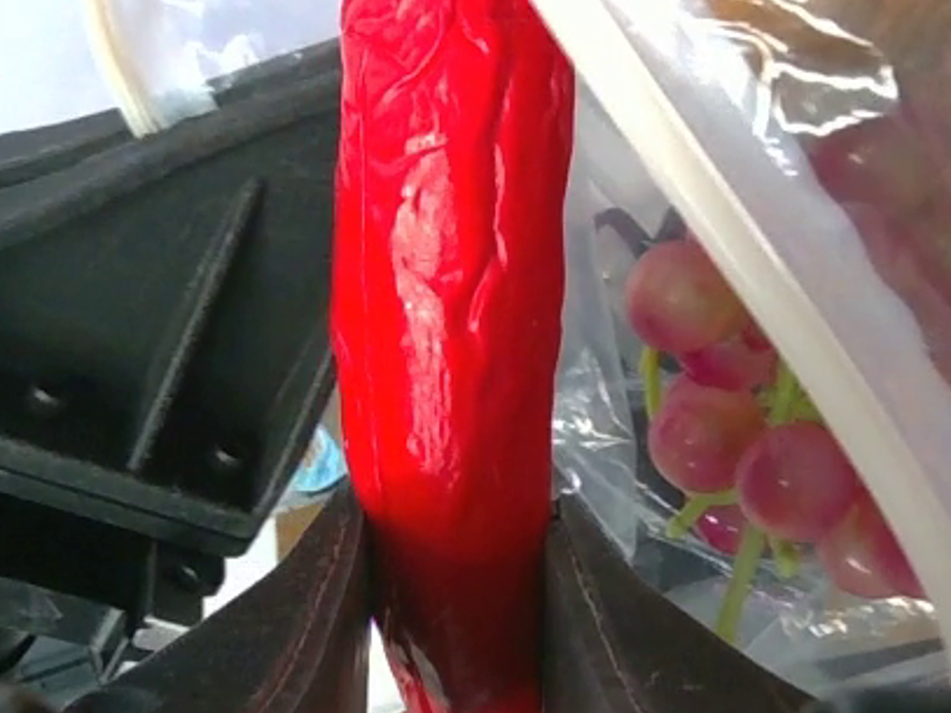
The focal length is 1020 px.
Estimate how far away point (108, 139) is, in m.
0.154
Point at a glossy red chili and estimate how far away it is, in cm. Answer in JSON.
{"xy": [452, 232], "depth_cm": 11.2}
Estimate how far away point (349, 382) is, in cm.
12.3
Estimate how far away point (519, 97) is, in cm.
10.9
